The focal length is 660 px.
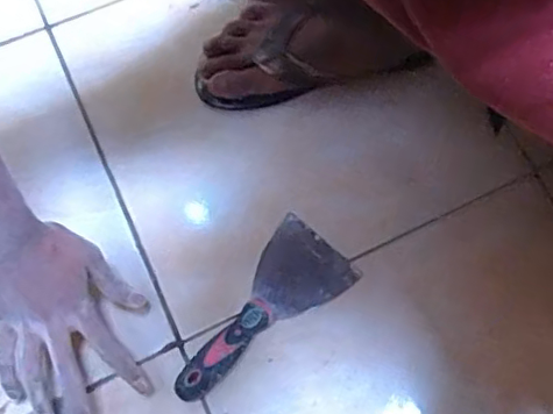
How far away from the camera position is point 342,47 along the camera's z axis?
666 mm

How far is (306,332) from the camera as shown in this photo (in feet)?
2.062

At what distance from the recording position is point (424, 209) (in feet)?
2.161

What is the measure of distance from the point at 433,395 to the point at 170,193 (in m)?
0.331

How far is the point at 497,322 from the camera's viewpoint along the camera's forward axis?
2.023ft

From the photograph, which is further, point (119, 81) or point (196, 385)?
point (119, 81)

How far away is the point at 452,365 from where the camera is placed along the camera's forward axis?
0.610 meters

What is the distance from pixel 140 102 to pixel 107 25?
118 mm

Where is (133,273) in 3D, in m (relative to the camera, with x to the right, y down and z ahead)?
(-0.141, 0.066, 0.667)

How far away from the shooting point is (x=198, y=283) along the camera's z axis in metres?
0.657

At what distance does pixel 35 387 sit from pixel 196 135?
0.951ft

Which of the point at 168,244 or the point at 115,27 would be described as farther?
the point at 115,27

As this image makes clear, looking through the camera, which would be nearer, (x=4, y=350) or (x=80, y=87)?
(x=4, y=350)

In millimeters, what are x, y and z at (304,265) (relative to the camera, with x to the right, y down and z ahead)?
(28, 58, 650)

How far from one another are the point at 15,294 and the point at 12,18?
0.485 meters

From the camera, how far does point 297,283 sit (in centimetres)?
64.4

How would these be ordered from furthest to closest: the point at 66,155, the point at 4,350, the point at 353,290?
the point at 66,155
the point at 353,290
the point at 4,350

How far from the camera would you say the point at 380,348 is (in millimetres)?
618

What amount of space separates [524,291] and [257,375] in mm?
270

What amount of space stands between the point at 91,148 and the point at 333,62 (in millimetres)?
274

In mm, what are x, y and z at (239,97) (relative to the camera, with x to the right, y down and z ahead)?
(-38, -115, 694)

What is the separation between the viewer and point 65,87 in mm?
756

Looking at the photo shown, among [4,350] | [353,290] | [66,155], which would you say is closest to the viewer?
[4,350]
